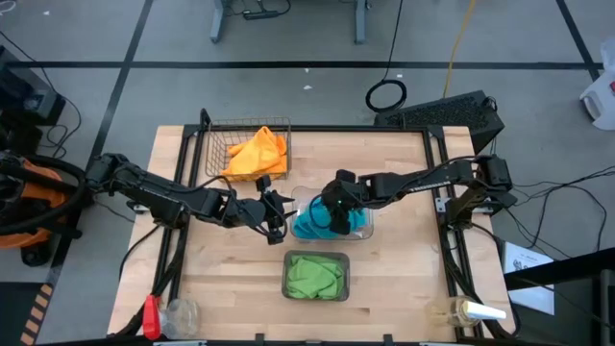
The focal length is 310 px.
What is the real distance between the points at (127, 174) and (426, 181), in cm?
65.9
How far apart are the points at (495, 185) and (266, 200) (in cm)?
52.1
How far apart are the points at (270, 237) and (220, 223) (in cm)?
15.1
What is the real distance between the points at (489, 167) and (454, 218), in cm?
25.5
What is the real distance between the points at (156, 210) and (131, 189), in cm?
12.4
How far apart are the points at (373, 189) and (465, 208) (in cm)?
29.1
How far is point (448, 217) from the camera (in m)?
0.918
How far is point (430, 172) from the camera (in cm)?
69.7
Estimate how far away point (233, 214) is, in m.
0.690
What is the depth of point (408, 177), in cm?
72.1
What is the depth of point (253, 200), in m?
0.689
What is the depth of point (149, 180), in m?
0.675
